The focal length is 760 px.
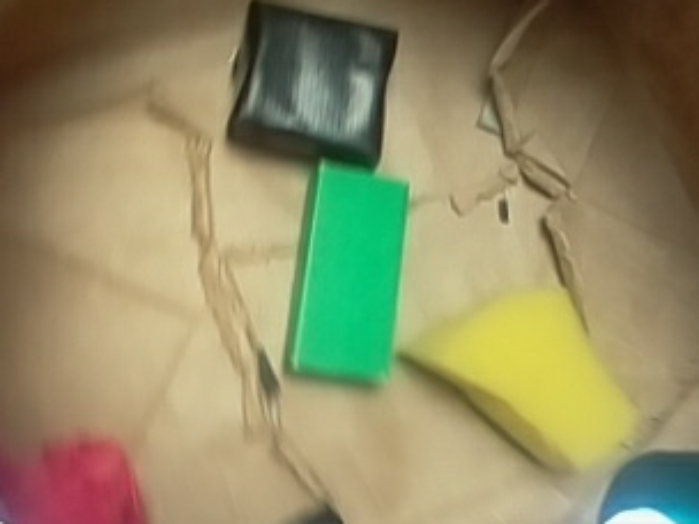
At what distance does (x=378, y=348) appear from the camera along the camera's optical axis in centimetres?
22.4

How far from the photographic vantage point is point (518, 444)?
0.24m

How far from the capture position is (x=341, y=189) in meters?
0.23

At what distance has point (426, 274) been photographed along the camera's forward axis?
9.72 inches

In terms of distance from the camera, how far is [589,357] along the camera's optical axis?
8.93 inches

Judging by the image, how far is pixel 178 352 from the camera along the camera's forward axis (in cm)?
22.5

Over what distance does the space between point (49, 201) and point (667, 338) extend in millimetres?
204

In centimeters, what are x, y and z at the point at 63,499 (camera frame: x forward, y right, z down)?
(19.4, -7.5, 6.3)

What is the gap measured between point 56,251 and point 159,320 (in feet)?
0.12

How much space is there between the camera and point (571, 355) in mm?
224

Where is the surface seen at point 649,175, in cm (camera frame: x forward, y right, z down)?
(26.5, 10.3, -2.9)

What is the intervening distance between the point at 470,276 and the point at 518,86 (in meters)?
0.07

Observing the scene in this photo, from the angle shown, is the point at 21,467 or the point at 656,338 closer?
the point at 21,467

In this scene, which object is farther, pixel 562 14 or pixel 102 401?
pixel 562 14

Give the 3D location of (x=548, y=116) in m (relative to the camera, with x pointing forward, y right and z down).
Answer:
(0.261, 0.068, -0.049)

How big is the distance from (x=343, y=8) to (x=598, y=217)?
111 millimetres

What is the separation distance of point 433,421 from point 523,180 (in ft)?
0.28

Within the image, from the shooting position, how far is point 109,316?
0.731ft

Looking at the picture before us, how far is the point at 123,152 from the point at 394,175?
8.7cm

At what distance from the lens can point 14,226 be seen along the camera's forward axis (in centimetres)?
22.2

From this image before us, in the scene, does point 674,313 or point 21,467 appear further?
point 674,313
